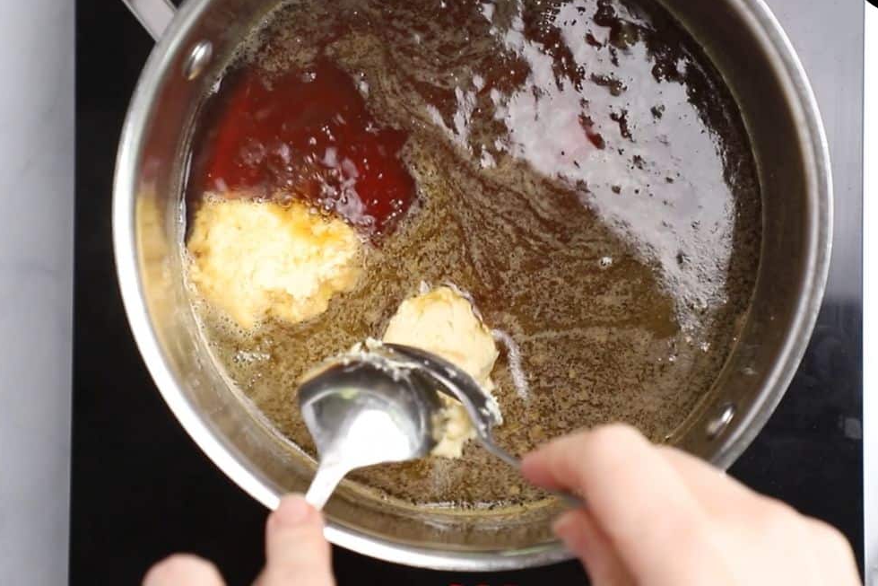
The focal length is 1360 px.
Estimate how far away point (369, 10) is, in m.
0.442
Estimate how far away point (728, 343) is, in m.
0.442
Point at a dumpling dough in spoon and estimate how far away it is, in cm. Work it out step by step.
Location: (451, 343)
Endpoints: (434, 289), (460, 455)
Apparent span = √((460 − 434)² + (455 − 289)²) = 168 px
Actual span ≈ 5.3 cm
Distance = focal length × actual span ÷ apparent span = 1360 × 5.3 ÷ 168 = 42.9 cm
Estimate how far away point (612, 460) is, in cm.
33.7
